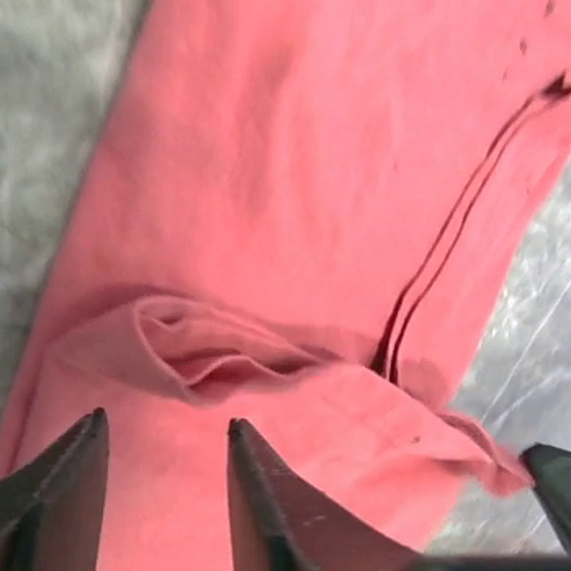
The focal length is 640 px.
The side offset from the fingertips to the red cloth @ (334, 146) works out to 2.0 inches right.
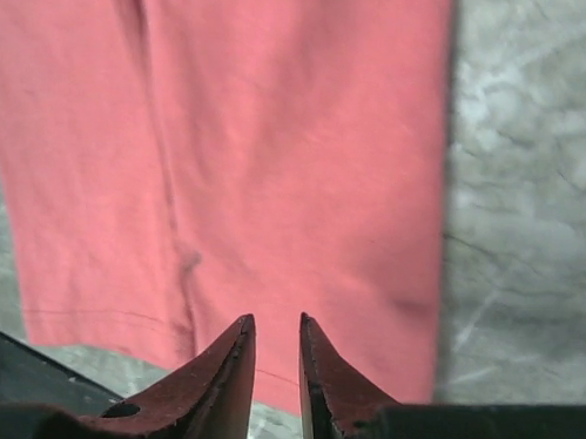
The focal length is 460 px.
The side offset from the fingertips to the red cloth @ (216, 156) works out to 1.1 inches left.
